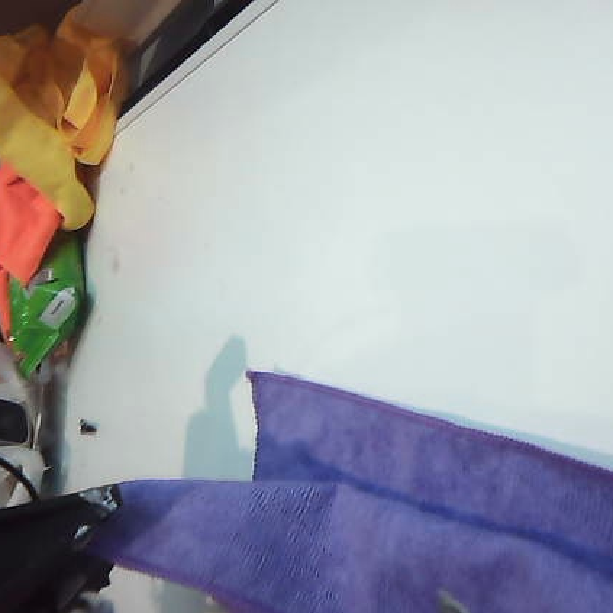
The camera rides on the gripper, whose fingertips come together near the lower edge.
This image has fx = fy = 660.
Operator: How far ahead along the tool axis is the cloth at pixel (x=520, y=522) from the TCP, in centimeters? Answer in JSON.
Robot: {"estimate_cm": 10.4}
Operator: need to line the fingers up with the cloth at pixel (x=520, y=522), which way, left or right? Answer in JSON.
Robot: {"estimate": "right"}
